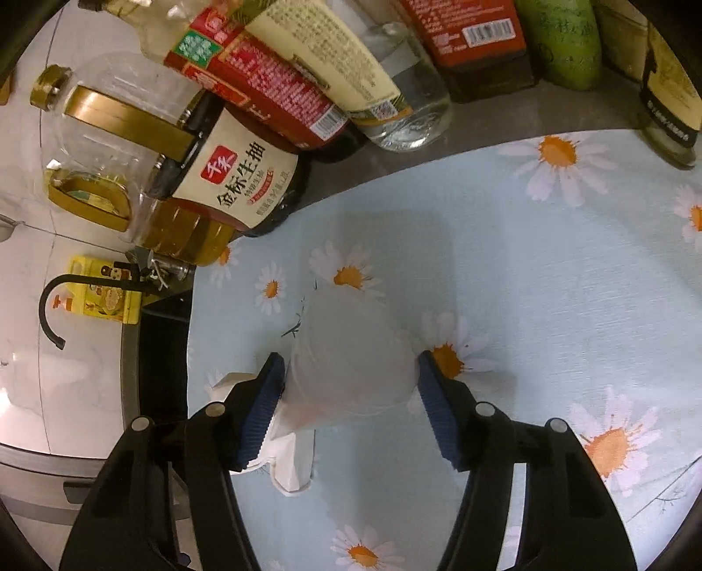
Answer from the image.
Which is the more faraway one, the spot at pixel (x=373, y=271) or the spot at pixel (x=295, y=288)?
Of the two, the spot at pixel (x=373, y=271) and the spot at pixel (x=295, y=288), the farther is the spot at pixel (x=295, y=288).
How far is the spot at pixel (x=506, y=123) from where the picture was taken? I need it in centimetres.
From the viewpoint of this photo, the spot at pixel (x=506, y=123) is 11.7 cm away.
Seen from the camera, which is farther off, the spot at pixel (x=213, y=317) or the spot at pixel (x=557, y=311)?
Looking at the spot at pixel (x=213, y=317) and the spot at pixel (x=557, y=311), the one further back is the spot at pixel (x=213, y=317).
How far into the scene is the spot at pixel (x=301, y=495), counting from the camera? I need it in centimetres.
The image puts the spot at pixel (x=301, y=495) at a depth of 15.3 cm.
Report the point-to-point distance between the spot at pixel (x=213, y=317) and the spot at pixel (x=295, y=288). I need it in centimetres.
distance from the spot at pixel (x=213, y=317) to the spot at pixel (x=295, y=288) is roughly 12.9 cm
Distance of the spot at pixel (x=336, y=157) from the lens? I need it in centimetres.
The spot at pixel (x=336, y=157) has a depth from the camera of 18.7 cm.
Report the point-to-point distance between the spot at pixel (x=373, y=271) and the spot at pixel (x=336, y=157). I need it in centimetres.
Straight-line distance, the spot at pixel (x=373, y=271) to the spot at pixel (x=336, y=157): 9.8 cm.
